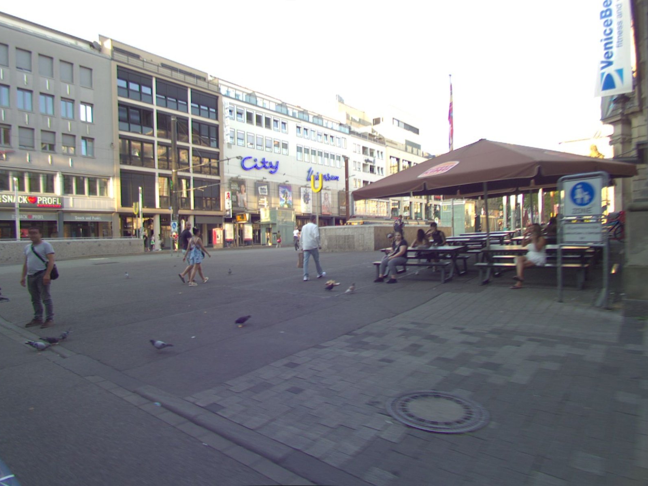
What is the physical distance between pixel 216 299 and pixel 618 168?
31.7 ft

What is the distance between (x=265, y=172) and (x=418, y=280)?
47.2 metres

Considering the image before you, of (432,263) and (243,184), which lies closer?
(432,263)

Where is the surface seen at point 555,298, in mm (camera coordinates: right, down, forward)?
(4126, 962, 7595)

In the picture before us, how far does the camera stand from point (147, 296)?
9.33 meters

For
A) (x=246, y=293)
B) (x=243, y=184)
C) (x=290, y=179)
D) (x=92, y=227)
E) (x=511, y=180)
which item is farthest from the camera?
(x=290, y=179)

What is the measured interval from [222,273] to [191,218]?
1353 inches

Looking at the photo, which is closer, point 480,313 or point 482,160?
point 480,313

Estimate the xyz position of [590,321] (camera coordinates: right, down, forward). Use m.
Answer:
(3.88, 1.11, 6.23)

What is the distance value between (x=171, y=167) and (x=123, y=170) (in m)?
5.40

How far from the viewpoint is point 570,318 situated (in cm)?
636

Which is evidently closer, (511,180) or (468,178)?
(511,180)

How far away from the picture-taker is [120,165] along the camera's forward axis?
39.1m

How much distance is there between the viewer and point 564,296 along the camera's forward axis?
7081 millimetres

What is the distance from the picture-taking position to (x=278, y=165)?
189 ft

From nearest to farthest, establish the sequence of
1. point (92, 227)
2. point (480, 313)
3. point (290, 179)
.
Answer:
1. point (480, 313)
2. point (92, 227)
3. point (290, 179)

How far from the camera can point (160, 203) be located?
42.6m

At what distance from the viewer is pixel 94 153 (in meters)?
37.1

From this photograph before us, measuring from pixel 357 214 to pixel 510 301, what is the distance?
65.9m

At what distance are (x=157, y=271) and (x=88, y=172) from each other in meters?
27.5

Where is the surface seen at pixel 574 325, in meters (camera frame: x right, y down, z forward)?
(3.58, 1.14, 6.10)

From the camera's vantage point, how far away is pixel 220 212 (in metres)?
49.0

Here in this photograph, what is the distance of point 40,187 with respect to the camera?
123 ft
